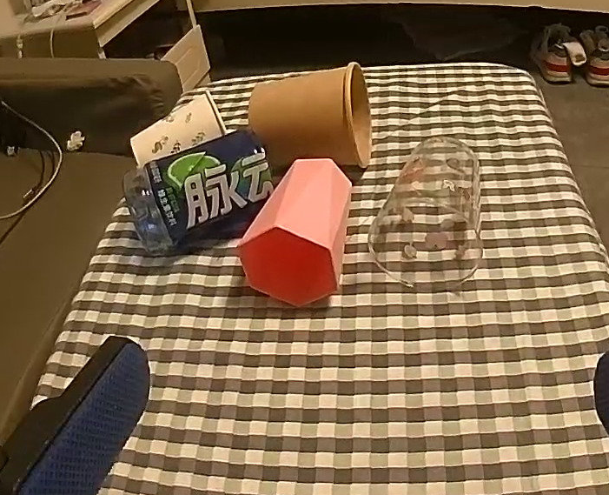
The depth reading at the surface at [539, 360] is 30 cm.
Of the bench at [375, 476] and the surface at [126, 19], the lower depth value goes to the bench at [375, 476].
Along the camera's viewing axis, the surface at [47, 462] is 8 cm out.
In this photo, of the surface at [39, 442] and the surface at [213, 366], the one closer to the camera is the surface at [39, 442].
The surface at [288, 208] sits 34 cm from the camera.
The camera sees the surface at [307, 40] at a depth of 173 cm.
